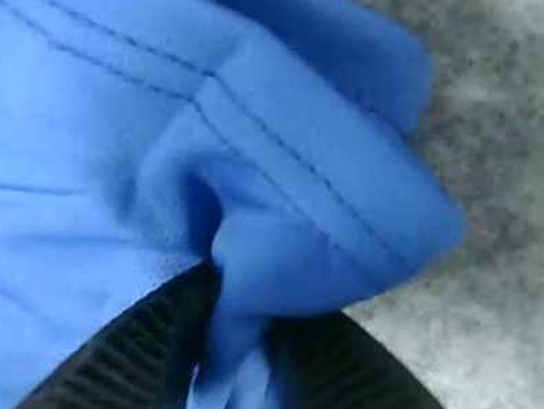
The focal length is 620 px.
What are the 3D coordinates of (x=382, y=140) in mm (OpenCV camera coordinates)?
(18, -11, 102)

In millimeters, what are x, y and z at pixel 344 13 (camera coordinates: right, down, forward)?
(12, -31, 100)

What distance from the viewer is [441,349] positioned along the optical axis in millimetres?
116

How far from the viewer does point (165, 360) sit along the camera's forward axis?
0.10 meters

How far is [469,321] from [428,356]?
0.01 metres

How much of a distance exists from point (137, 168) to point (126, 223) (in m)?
0.01

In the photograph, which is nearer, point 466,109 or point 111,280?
point 466,109

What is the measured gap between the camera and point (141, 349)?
103 millimetres

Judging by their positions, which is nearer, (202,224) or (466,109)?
(466,109)

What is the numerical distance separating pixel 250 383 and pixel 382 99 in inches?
2.42

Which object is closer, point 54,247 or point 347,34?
point 347,34

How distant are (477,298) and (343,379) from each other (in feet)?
0.10

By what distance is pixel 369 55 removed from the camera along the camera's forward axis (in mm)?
101

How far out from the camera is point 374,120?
104mm

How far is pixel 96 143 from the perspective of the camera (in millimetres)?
120

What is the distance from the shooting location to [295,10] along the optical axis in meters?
0.10

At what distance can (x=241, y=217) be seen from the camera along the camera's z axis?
0.382 feet

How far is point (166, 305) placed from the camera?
0.11 metres

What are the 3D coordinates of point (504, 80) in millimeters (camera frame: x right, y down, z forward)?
(36, -19, 97)

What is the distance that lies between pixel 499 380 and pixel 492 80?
0.178 ft

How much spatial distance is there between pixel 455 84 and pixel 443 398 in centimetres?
6.0
